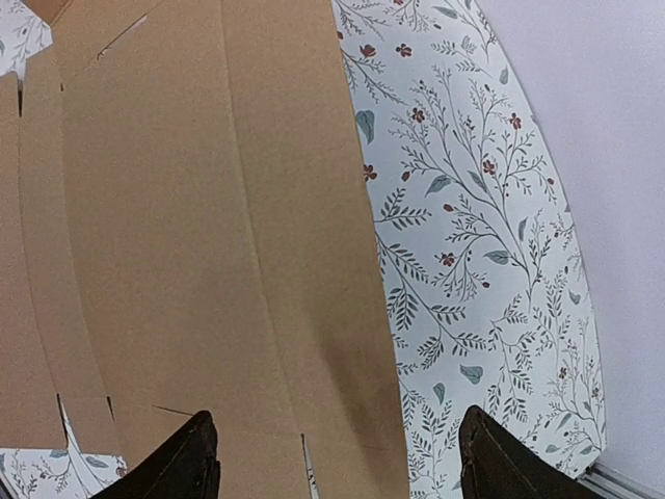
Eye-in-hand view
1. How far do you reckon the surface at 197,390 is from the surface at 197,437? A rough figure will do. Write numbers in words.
Fourteen centimetres
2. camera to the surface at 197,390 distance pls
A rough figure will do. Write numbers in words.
Twenty centimetres
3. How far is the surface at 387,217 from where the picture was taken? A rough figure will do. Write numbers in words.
Thirty centimetres
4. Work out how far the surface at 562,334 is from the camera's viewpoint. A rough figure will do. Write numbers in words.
Thirty-five centimetres
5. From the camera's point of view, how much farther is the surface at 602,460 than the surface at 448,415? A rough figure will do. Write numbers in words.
Seven centimetres
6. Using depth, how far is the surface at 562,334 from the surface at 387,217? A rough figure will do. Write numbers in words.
Twenty-six centimetres
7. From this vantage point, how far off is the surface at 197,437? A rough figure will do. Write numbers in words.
Eight centimetres
